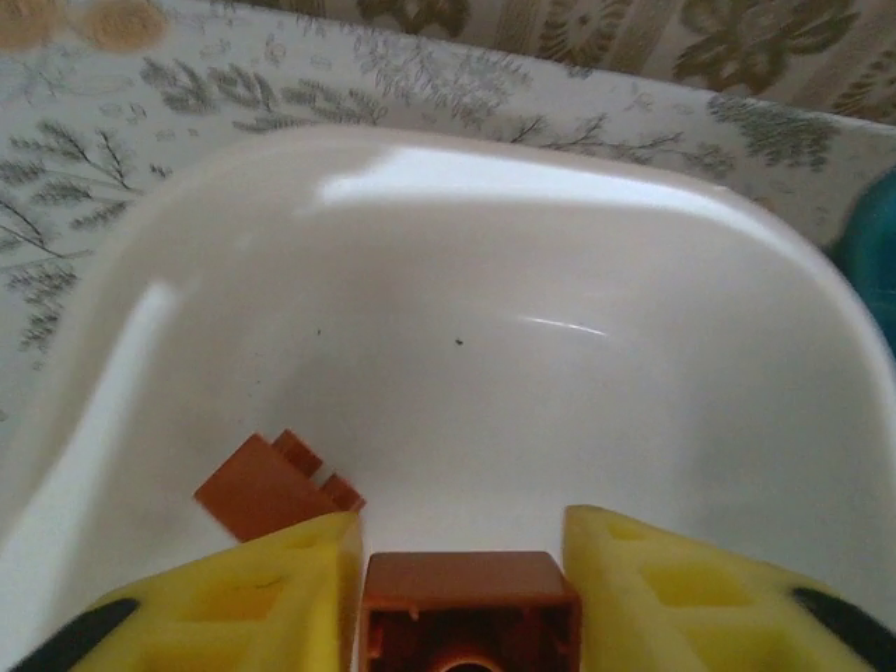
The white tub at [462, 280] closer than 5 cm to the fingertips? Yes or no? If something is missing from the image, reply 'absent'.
No
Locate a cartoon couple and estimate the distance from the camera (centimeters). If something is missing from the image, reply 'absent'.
absent
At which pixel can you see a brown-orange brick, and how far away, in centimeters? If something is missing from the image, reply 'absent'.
[469, 602], 7 cm
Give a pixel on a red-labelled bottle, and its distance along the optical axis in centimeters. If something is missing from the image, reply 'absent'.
absent
